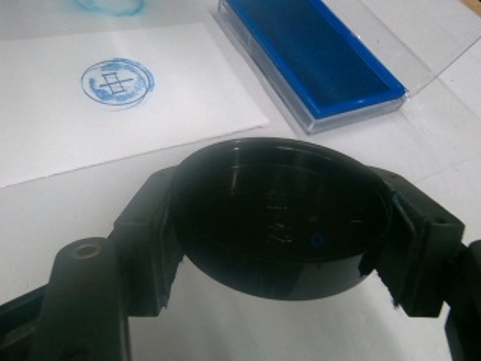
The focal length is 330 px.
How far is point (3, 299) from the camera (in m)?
0.124
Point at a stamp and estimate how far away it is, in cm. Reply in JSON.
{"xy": [118, 82], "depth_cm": 19.8}
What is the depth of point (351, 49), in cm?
24.8
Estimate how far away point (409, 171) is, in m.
0.212
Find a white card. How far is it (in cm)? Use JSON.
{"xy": [89, 100], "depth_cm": 18.6}
